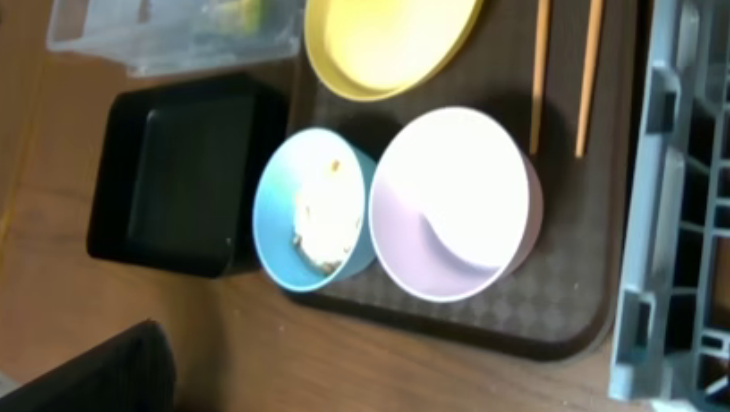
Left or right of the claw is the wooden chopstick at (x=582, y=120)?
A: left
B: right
B

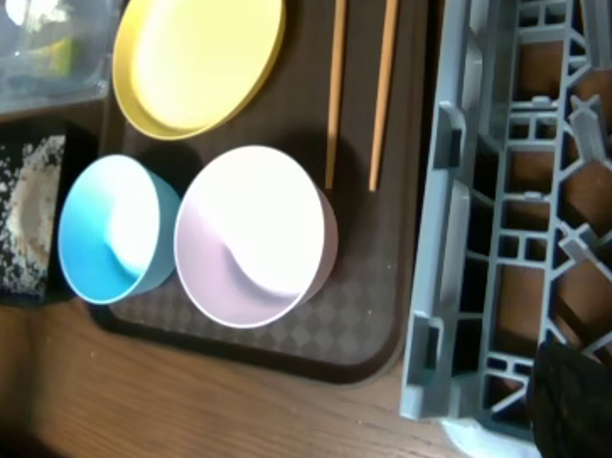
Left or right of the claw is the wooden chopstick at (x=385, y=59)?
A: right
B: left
A

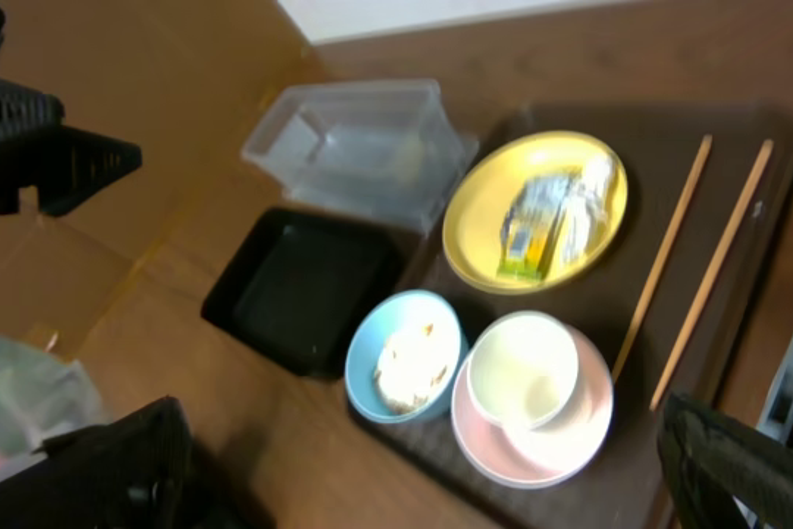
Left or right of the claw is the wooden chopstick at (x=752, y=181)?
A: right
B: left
A

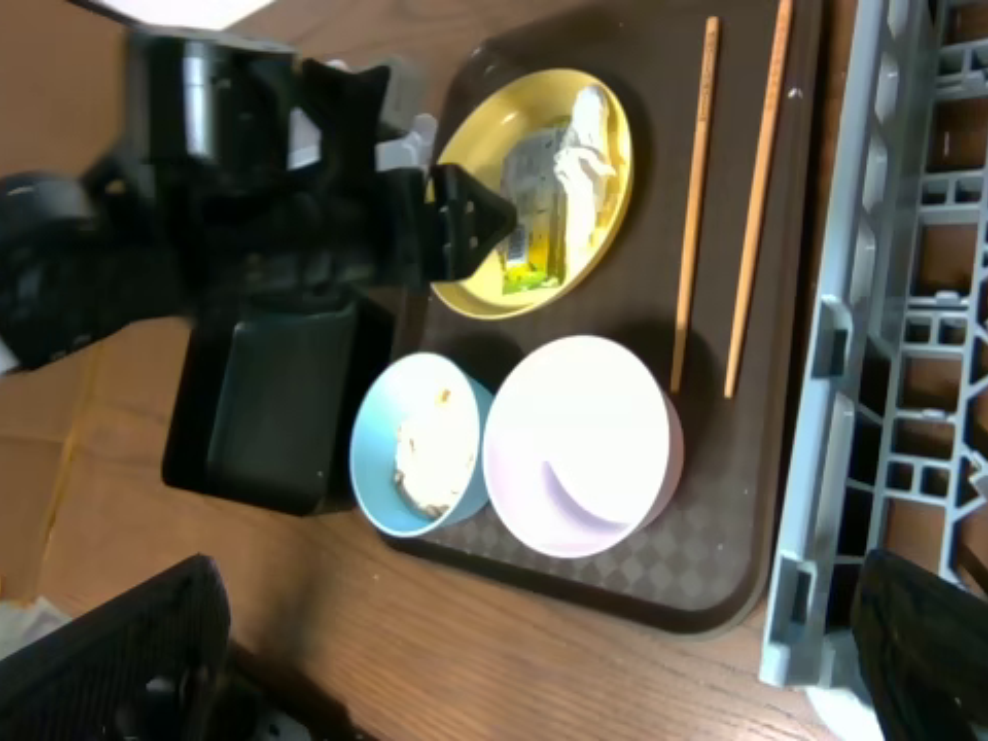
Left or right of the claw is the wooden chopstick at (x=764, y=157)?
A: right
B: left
A

